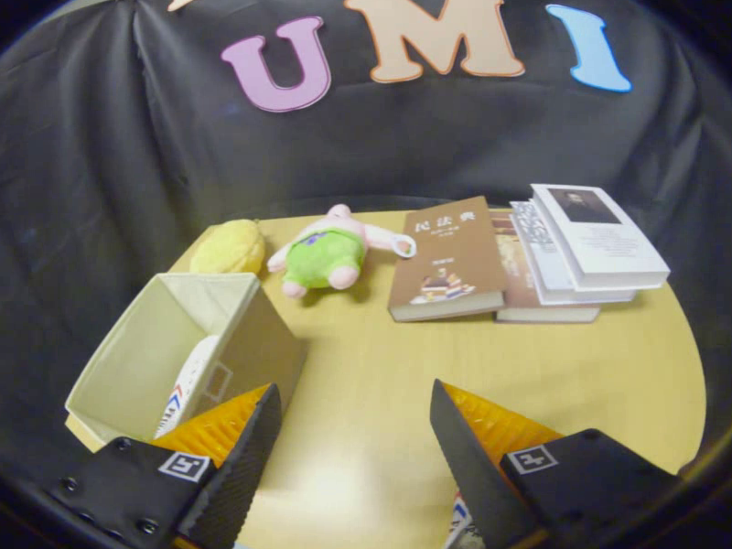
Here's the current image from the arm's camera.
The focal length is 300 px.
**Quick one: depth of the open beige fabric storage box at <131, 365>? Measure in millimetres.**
Around 314 mm

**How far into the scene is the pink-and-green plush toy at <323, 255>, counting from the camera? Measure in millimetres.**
Around 471 mm

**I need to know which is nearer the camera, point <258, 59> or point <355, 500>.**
Point <355, 500>

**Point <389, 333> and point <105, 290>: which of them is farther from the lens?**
Point <105, 290>

